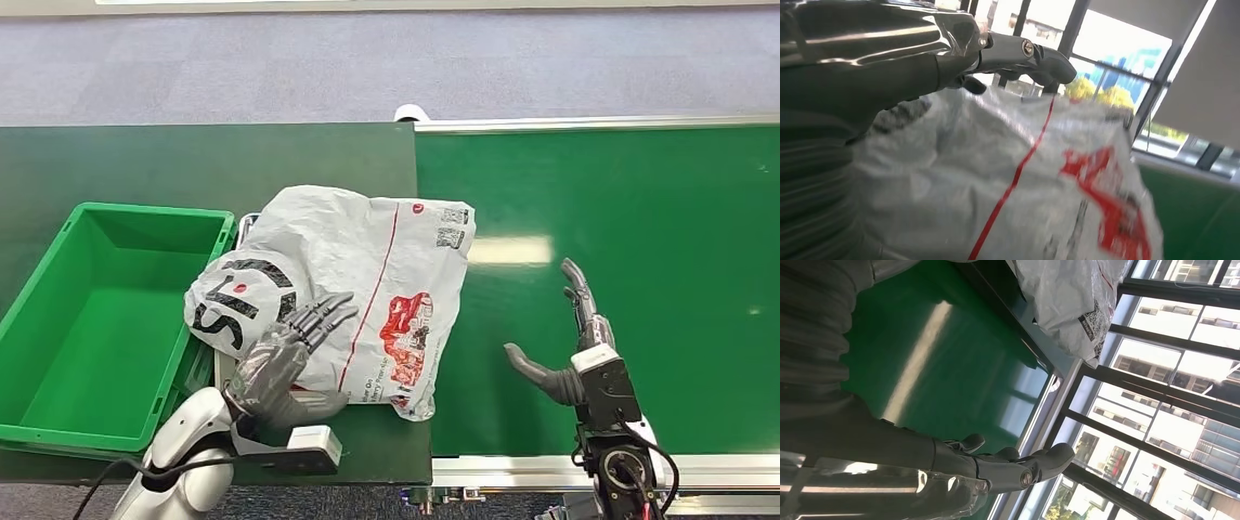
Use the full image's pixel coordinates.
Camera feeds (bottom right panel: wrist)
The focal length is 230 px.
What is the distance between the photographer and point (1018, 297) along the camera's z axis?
0.405 m

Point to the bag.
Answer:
[1067,292]
